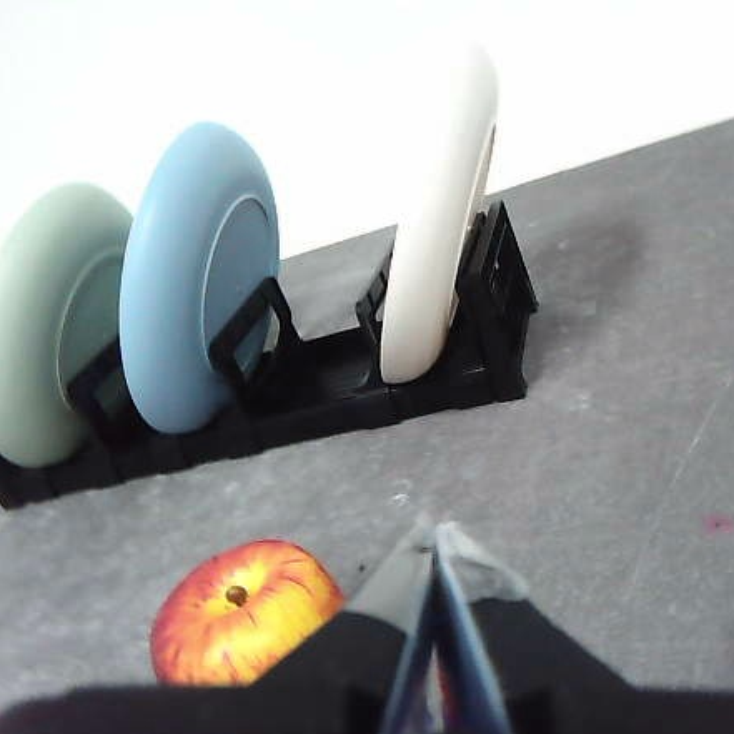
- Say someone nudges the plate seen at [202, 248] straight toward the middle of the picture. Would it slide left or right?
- Right
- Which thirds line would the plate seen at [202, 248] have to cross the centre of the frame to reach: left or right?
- Right
